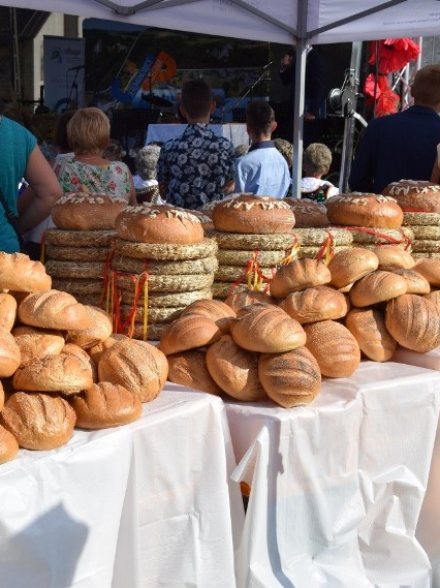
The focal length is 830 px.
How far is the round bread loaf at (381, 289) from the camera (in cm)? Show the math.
Endpoints: (349, 298), (405, 279)
Physical size ≈ 17.9 cm
Size in the image = √((405 - 349)² + (298 - 279)²) = 59 px
Distance from the camera = focal length × physical size / size in the image = 830 × 17.9 / 59 = 251.8 cm
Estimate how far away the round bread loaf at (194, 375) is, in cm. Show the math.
Endpoints: (168, 380), (213, 380)
Physical size ≈ 12.9 cm
Size in the image = 213 - 168 = 45 px
Distance from the camera = focal length × physical size / size in the image = 830 × 12.9 / 45 = 237.9 cm
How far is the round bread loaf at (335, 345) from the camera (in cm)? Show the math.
Endpoints: (332, 320), (332, 378)
Physical size ≈ 16.7 cm
Size in the image = 378 - 320 = 58 px
Distance from the camera = focal length × physical size / size in the image = 830 × 16.7 / 58 = 239.0 cm
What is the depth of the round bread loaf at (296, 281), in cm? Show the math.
Endpoints: (269, 289), (329, 270)
Physical size ≈ 19.3 cm
Size in the image = √((329 - 269)² + (289 - 270)²) = 63 px
Distance from the camera = focal length × physical size / size in the image = 830 × 19.3 / 63 = 254.3 cm
